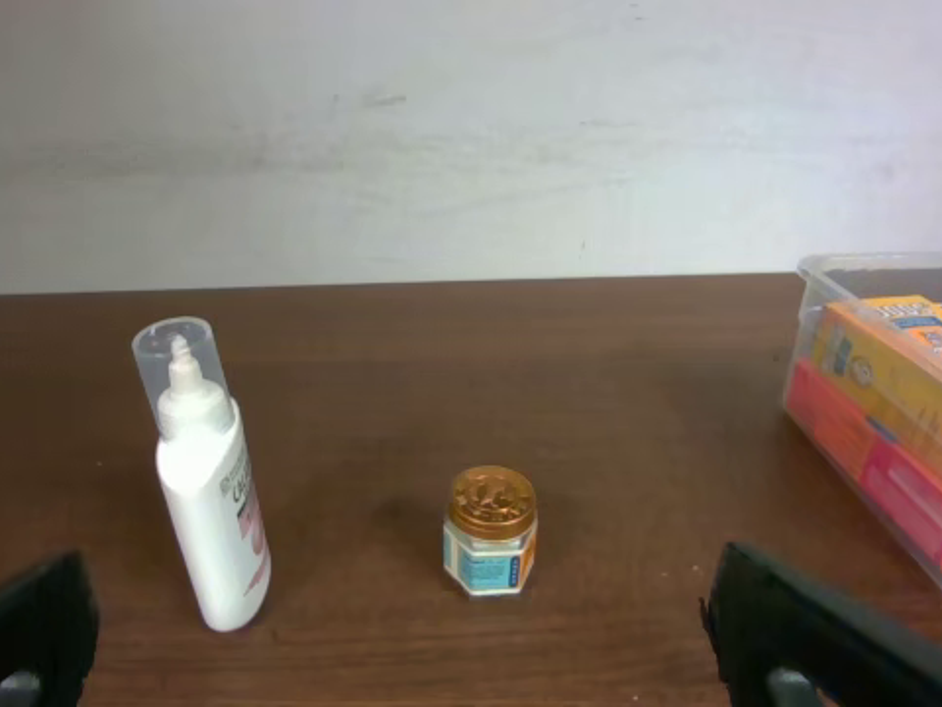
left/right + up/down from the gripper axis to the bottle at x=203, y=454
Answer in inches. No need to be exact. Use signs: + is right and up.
-3, -3
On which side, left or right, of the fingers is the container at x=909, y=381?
right
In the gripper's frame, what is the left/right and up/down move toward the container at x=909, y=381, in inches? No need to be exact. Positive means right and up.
10, -3
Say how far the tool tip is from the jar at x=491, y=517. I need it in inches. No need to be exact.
8
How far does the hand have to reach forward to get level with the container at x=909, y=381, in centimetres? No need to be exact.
20
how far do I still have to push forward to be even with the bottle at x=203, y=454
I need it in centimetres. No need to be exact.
13
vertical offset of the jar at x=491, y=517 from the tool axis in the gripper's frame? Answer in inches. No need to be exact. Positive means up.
-5
